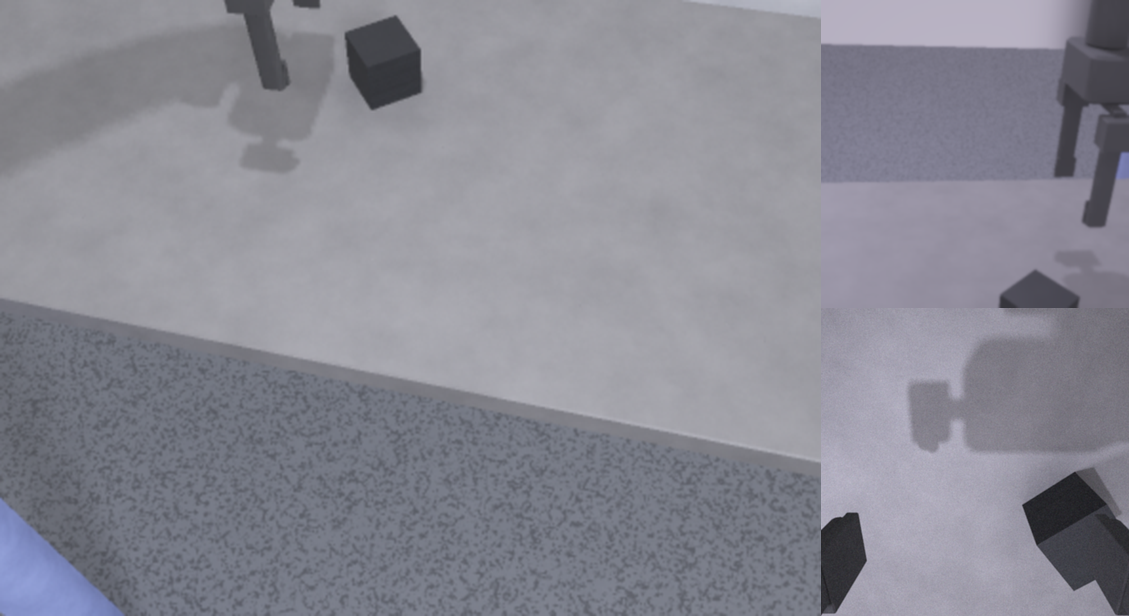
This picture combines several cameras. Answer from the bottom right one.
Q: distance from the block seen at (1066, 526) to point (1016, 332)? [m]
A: 0.151 metres
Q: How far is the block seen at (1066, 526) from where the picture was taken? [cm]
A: 18.1 centimetres
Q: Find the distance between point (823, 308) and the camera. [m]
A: 0.180 metres
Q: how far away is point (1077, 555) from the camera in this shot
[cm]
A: 18.9 centimetres
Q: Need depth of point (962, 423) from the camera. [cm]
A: 21.2 centimetres
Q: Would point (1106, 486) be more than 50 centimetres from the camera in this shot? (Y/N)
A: N
